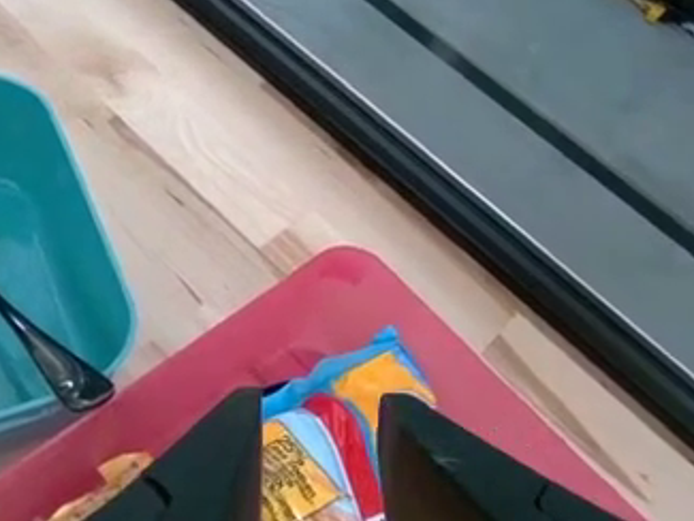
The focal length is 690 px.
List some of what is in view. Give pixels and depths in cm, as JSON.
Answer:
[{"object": "food pack", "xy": [323, 475], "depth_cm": 24.3}]

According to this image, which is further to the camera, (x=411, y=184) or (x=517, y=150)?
(x=517, y=150)

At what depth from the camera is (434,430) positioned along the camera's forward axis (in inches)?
3.49

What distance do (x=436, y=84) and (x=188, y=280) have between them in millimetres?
1811

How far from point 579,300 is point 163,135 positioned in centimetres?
24.5

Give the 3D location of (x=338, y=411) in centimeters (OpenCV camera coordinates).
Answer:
(-0.4, 5.8, 26.6)

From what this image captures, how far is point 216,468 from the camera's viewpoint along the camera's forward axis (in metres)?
0.074

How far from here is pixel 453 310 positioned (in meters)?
0.381

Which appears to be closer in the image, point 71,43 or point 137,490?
point 137,490

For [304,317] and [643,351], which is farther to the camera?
[643,351]

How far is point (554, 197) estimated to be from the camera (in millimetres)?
1917

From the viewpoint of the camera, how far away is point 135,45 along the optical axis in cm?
41.4

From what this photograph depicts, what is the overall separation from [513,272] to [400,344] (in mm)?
122

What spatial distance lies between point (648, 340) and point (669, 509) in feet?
0.284

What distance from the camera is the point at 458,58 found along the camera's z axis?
214.1 cm

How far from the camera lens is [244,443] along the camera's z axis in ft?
0.270

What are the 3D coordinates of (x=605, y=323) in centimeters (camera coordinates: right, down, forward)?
(13.6, 3.4, 38.8)

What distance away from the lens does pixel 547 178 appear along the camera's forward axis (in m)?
1.954
